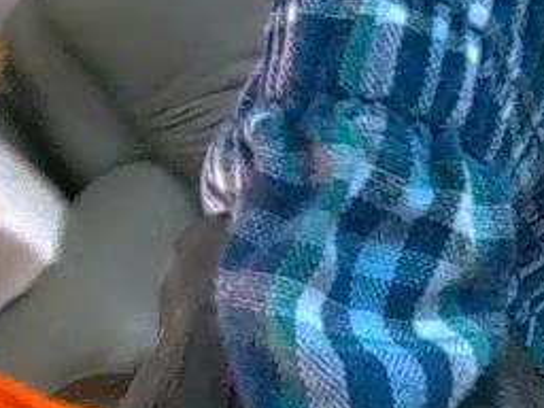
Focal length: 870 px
Question: Check whether the distance from the camera to the spot at (328, 353) exceeds 11 cm.
Answer: No.

Question: Please tell me the depth of the spot at (273, 134) as seen from the camera. Tell me briefly.
Answer: Measured from the camera, the spot at (273, 134) is 6.5 cm away.

Question: how far between the spot at (377, 43) and the spot at (328, 353)
Tell me briefly.
Answer: The distance from the spot at (377, 43) to the spot at (328, 353) is 2.8 cm.

